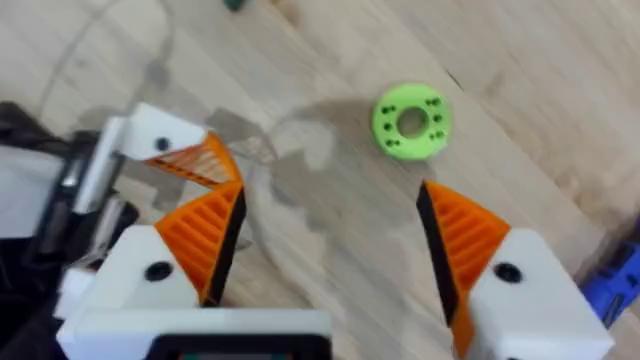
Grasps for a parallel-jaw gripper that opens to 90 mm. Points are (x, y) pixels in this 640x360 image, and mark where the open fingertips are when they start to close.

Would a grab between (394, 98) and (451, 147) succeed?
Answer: No

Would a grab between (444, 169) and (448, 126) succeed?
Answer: No

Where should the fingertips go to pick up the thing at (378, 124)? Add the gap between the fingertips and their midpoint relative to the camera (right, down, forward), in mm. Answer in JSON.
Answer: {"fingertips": [[403, 165], [409, 122]], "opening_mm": 52, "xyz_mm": [97, -36, 436]}

